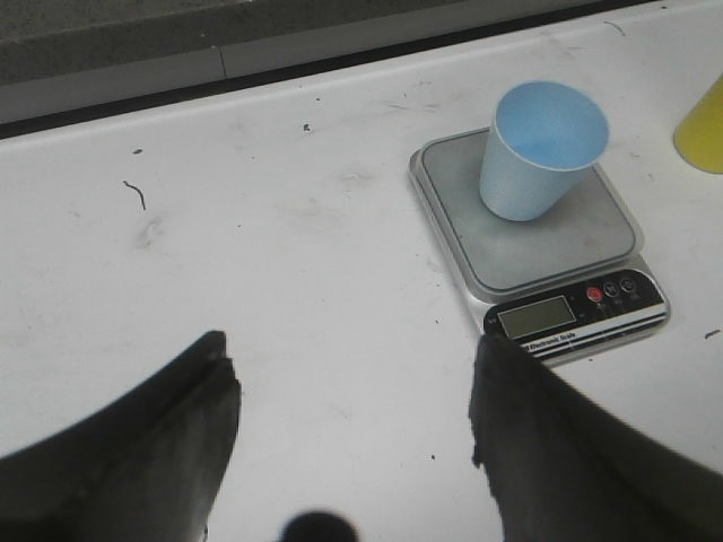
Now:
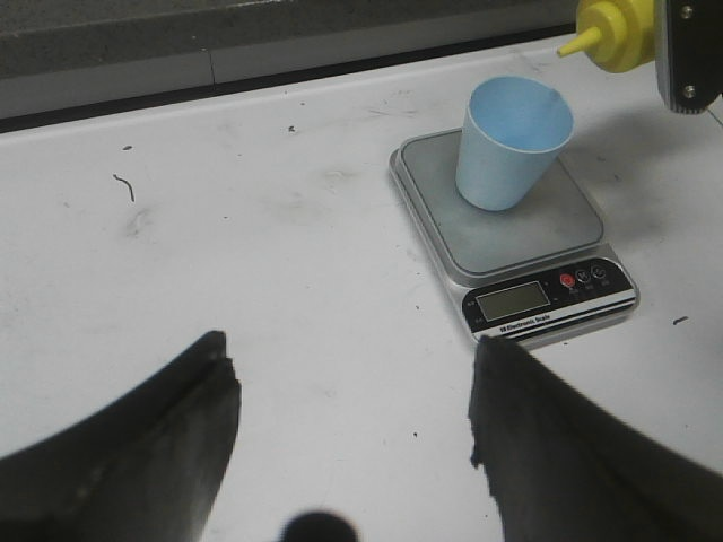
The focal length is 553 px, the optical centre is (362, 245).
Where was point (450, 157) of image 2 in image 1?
[472, 161]
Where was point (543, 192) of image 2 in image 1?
[572, 199]
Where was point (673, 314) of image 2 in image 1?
[705, 328]
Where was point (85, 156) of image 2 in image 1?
[95, 161]
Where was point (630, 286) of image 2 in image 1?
[661, 300]
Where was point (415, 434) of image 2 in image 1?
[432, 456]
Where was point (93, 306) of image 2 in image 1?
[107, 323]
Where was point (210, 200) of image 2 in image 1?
[223, 207]
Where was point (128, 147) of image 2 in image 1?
[138, 151]
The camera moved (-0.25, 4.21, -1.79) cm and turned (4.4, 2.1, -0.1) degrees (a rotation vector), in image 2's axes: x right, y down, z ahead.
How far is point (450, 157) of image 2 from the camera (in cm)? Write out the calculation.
Same point in image 1: (472, 161)
Lens distortion: small
With the camera's turn undone = (472, 161) rotated by (-4.4, -2.1, 0.1) degrees = (450, 205)
Disparity in y = 205 − 157 = 48 px
Pixels from centre = 205 − 245 = -40 px
Depth = (focal length × move down − pixels from centre × move ahead) / disparity = (553 × 4.21 − (-40) × (-1.79)) / 48 = (2328.13 − 71.6) / 48 = 2256.53 / 48 = 47.0 cm
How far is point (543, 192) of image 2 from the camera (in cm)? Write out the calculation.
Same point in image 1: (572, 199)
Lens distortion: small
With the camera's turn undone = (572, 199) rotated by (-4.4, -2.1, 0.1) degrees = (548, 242)
Disparity in y = 242 − 192 = 50 px
Pixels from centre = 242 − 245 = -3 px
Depth = (focal length × move down − pixels from centre × move ahead) / disparity = (553 × 4.21 − (-3) × (-1.79)) / 50 = (2328.13 − 5.37) / 50 = 2322.76 / 50 = 46.5 cm
